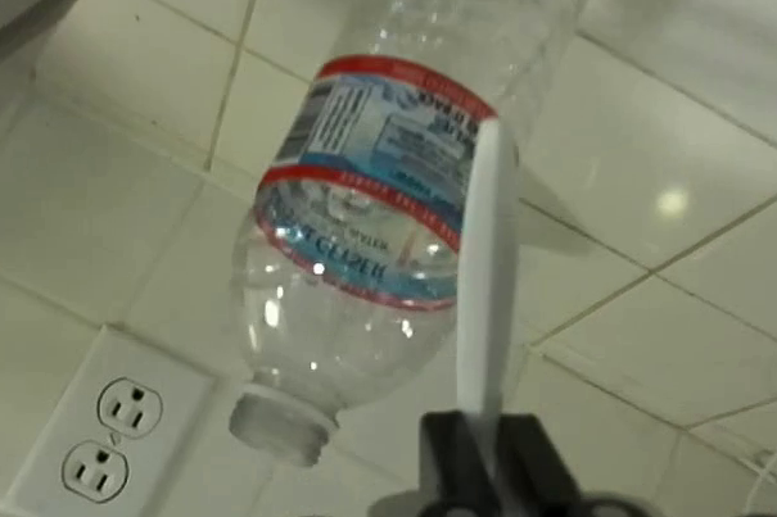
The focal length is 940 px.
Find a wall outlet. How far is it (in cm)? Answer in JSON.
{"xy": [111, 443], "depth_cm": 50.1}
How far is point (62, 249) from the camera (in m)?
0.52
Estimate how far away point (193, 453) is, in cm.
51.2
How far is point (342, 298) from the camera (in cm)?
23.1
